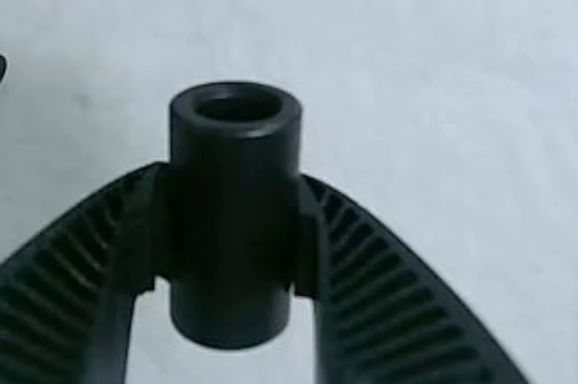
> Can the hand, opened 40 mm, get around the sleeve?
Yes.
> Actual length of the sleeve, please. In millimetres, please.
Around 43 mm long.
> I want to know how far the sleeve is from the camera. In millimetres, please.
Somewhere near 120 mm.
